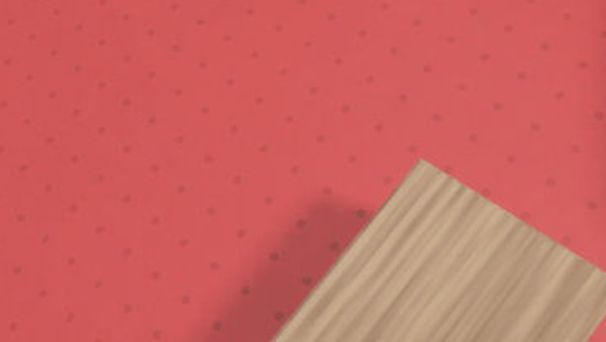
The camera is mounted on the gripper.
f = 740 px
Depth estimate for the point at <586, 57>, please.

0.240 metres.

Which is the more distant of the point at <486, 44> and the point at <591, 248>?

My answer is the point at <486, 44>.

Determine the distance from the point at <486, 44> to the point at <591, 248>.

It's about 0.076 metres.

